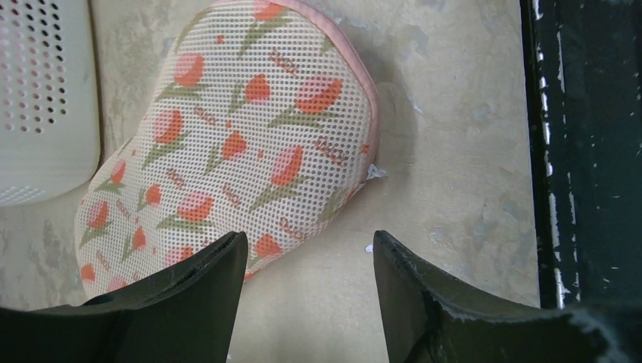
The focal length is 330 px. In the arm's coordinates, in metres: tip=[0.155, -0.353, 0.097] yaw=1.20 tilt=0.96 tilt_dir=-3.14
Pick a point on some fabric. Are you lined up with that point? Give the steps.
Fabric: at (244, 159)
Spot straight below the gripper: (369, 223)
Offset right in the picture: about -0.075 m
Offset up in the picture: about 0.043 m
Picture right, in the arm's axes = (cos(yaw), sin(yaw)) = (cos(1.20), sin(1.20)) = (0.362, 0.932)
Picture up, in the arm's axes = (-sin(yaw), cos(yaw)) = (-0.932, 0.362)
Move = offset right * picture right + offset up * picture up = -0.075 * (0.362, 0.932) + 0.043 * (-0.932, 0.362) = (-0.067, -0.054) m
Goal = tip + move = (0.155, -0.353) + (-0.067, -0.054) = (0.088, -0.407) m
Distance to move = sqrt((-0.067)^2 + (-0.054)^2) = 0.086 m
Lined up (within 0.02 m)? 0.086 >= 0.02, so no
